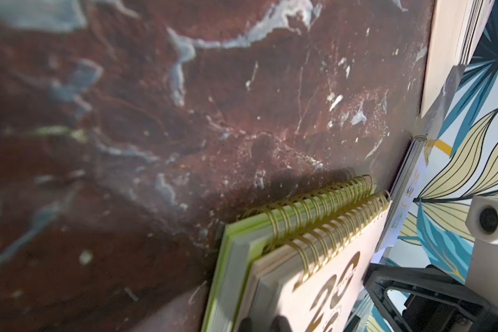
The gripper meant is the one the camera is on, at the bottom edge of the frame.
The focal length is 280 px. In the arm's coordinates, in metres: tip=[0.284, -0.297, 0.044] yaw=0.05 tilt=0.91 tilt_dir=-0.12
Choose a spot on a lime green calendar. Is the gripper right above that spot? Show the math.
Lime green calendar: pixel (219, 310)
Going straight down, the gripper lands at: (235, 303)
Offset right in the picture ~ -0.004 m
Offset up in the picture ~ -0.001 m
Picture right, in the arm's axes = (cos(yaw), sin(yaw)) = (cos(0.05), sin(0.05)) = (0.999, 0.050)
Picture up, in the arm's axes = (-sin(yaw), cos(yaw)) = (-0.050, 0.999)
Move = offset right * picture right + offset up * picture up = -0.004 * (0.999, 0.050) + (-0.001) * (-0.050, 0.999) = (-0.004, -0.001) m
Target = tip + move = (0.284, -0.297) + (-0.004, -0.001) = (0.280, -0.298) m
Length of the move = sqrt((-0.004)**2 + (-0.001)**2) = 0.004 m
Lined up (within 0.02 m)? 0.004 < 0.02, so yes
